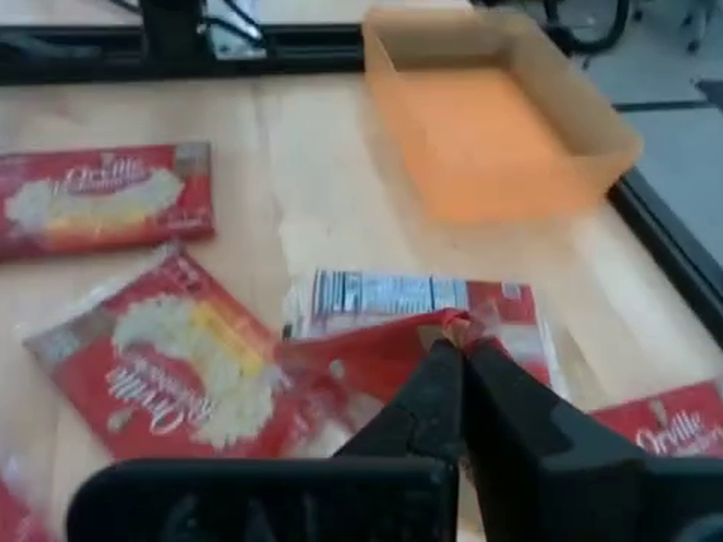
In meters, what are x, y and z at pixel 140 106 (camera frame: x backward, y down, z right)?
(-0.461, -0.150, -0.200)

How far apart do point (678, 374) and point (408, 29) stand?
420 mm

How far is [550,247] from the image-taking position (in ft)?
1.283

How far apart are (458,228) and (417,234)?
0.036 m

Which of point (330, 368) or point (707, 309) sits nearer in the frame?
point (330, 368)

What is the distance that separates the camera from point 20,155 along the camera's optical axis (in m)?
0.392

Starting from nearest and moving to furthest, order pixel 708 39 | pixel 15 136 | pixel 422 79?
pixel 15 136 < pixel 422 79 < pixel 708 39

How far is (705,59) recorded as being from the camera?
251.6cm

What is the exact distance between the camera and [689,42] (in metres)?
2.618

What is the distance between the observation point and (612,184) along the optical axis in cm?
40.3

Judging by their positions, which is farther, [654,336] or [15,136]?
[15,136]

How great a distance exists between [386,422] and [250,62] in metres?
0.500

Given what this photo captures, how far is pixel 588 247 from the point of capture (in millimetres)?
394

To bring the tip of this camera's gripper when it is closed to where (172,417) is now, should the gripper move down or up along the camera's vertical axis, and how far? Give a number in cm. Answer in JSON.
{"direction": "down", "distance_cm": 6.1}

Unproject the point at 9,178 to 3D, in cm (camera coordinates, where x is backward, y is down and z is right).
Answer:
(-37.6, -6.7, -25.4)

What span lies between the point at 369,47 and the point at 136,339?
1.132 ft

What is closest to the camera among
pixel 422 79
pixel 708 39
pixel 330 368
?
pixel 330 368

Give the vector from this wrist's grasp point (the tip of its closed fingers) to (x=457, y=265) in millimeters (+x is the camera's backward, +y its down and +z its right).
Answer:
(-265, -23, 54)

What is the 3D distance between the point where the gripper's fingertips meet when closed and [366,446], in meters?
0.052

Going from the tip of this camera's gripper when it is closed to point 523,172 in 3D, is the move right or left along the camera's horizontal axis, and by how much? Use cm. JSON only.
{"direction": "right", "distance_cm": 10.1}

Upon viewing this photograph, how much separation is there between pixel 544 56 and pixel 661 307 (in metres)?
0.290

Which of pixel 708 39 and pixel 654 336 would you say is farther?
pixel 708 39

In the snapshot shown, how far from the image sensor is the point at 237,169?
0.420 metres

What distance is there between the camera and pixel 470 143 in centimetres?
46.8

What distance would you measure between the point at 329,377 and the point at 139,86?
35.4 centimetres

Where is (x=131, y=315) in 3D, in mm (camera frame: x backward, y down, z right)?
(-309, 27, -139)

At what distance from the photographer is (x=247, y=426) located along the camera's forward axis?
281 millimetres
